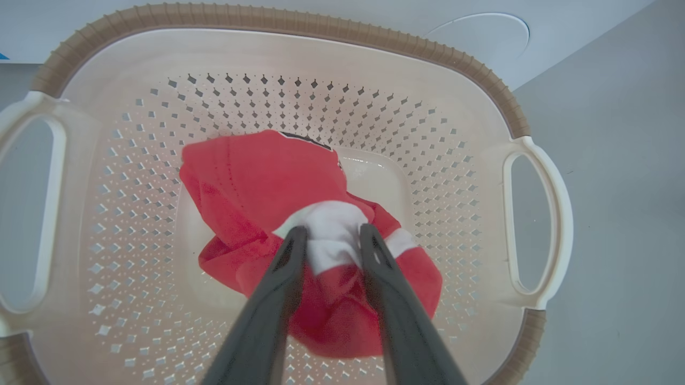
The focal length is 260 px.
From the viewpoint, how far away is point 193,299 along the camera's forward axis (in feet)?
0.790

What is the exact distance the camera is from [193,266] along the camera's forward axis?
9.74 inches

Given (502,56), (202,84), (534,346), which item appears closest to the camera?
(534,346)

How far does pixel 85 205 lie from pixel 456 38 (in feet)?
1.035

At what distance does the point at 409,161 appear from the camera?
23.6 cm

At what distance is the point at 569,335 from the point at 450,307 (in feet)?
1.037

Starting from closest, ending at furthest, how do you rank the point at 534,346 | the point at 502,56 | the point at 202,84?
the point at 534,346 → the point at 202,84 → the point at 502,56

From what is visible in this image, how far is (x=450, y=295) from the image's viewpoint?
0.189m

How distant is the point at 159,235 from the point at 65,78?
0.472ft

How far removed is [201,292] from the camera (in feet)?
0.807

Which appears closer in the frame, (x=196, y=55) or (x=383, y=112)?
(x=196, y=55)

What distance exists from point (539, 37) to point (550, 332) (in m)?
0.370

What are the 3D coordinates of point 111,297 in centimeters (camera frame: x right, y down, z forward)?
(-17.3, 8.3, 18.6)

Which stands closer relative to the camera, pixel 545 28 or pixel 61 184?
pixel 61 184

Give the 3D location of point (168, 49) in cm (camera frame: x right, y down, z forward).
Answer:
(-10.7, -8.5, 15.6)

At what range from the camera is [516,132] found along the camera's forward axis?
0.151 metres

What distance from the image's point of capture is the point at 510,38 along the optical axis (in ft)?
0.733

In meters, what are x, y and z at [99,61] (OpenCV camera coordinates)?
(-0.143, -0.074, 0.145)

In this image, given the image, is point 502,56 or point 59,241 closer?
point 59,241

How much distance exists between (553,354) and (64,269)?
1.749ft

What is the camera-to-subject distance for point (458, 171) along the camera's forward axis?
194mm

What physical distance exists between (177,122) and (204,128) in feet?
0.075

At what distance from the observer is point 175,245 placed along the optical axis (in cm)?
24.5
